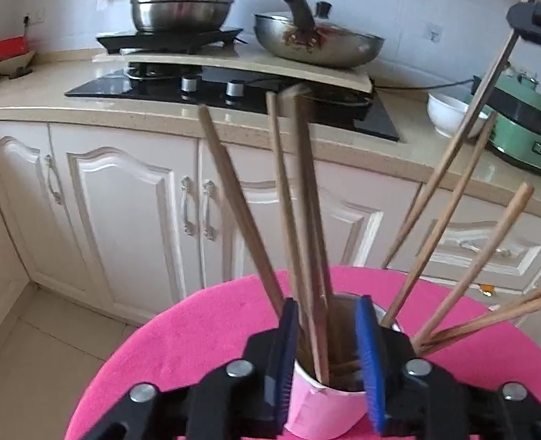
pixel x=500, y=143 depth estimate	57.8 cm
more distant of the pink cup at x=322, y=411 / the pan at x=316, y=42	The pan
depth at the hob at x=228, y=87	58.6 cm
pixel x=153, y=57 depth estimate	59.4 cm
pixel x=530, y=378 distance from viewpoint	24.9 cm
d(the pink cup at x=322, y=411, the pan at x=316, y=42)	60.5 cm
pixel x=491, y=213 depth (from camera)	50.9 cm
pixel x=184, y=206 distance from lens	64.1 cm
